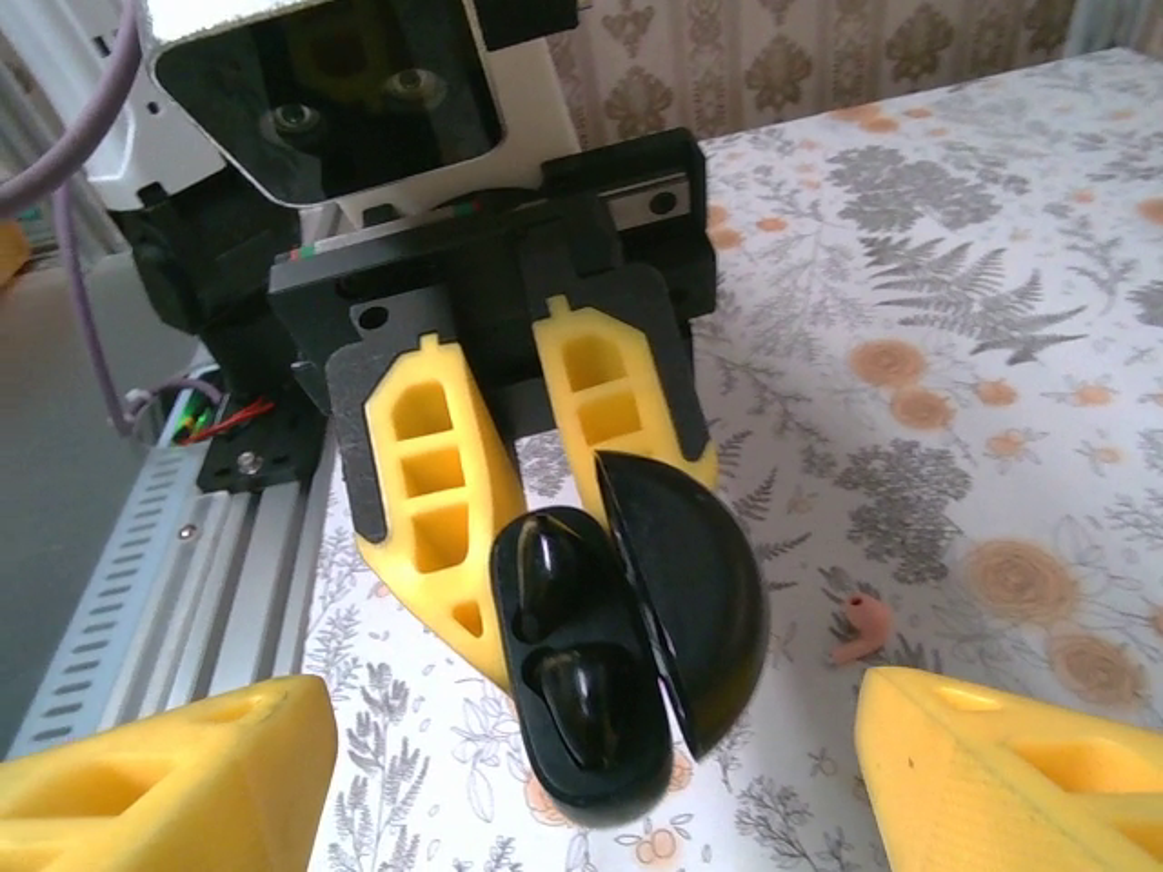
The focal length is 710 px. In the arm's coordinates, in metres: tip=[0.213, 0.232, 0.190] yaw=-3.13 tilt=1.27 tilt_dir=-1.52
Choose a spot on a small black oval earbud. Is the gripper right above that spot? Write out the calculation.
Small black oval earbud: at (587, 680)
Going straight down, the gripper lands at: (597, 711)
Offset right in the image ≈ -0.001 m
Offset up in the image ≈ 0.004 m
Image right, in the arm's axes = (cos(yaw), sin(yaw)) = (cos(-3.13), sin(-3.13)) = (-1.000, -0.012)
Image up, in the arm's axes = (-sin(yaw), cos(yaw)) = (0.012, -1.000)
Move = offset right × image right + offset up × image up = -0.001 × (-1.000, -0.012) + 0.004 × (0.012, -1.000) = (0.001, -0.004) m
Target = tip + move = (0.213, 0.232) + (0.001, -0.004) = (0.214, 0.228) m
Length of the move = √(0.001² + (-0.004)²) = 0.004 m
Lined up (within 0.02 m)? 0.004 < 0.02, so yes
